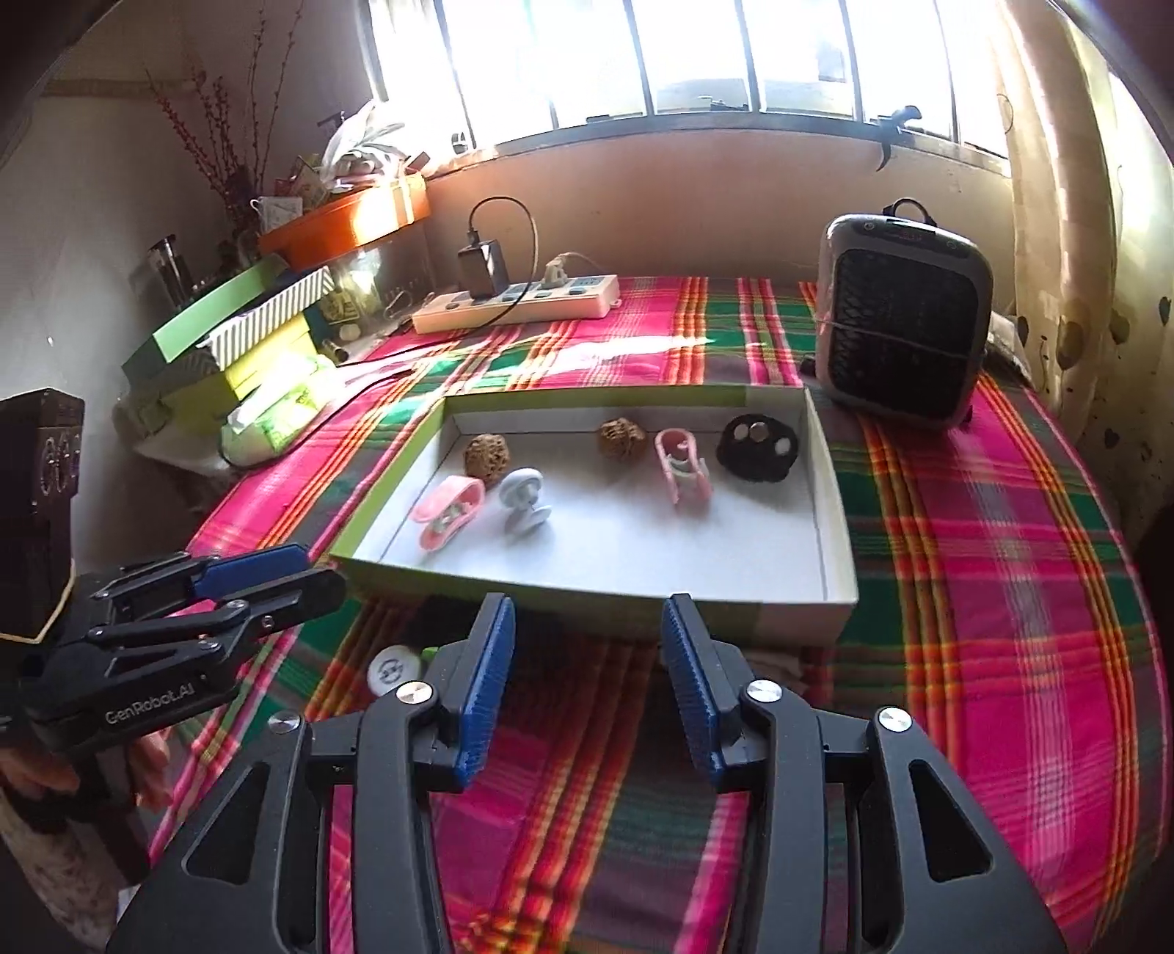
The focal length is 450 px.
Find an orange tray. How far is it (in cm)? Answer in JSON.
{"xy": [356, 220], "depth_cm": 46.8}
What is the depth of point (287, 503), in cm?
31.4
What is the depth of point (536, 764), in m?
0.153
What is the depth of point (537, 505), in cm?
25.6
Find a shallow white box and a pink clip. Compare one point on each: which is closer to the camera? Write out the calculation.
Shallow white box: at (764, 555), depth ≈ 20.3 cm
Pink clip: at (458, 498), depth ≈ 25.7 cm
Compare the depths: 20.3 < 25.7
Closer to the camera: shallow white box
